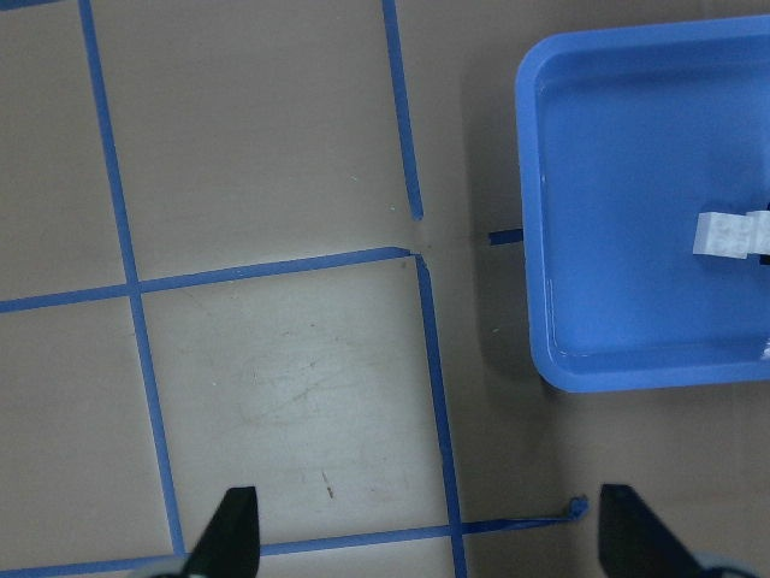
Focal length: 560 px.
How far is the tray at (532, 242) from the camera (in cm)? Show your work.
Real size ≈ 26.6 cm
Opposite edges: (640, 26), (661, 387)
Size in the image = √((661 − 640)² + (387 − 26)²) = 362 px
Distance = focal length × real size ÷ size in the image = 560 × 26.6 ÷ 362 = 41.1 cm
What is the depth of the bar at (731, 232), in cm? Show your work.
Real size ≈ 3.3 cm
Opposite edges: (731, 214), (731, 258)
Size in the image = 258 − 214 = 44 px
Distance = focal length × real size ÷ size in the image = 560 × 3.3 ÷ 44 = 42.0 cm
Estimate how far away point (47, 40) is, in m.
0.45
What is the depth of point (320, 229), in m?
0.46
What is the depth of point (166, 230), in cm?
46.1
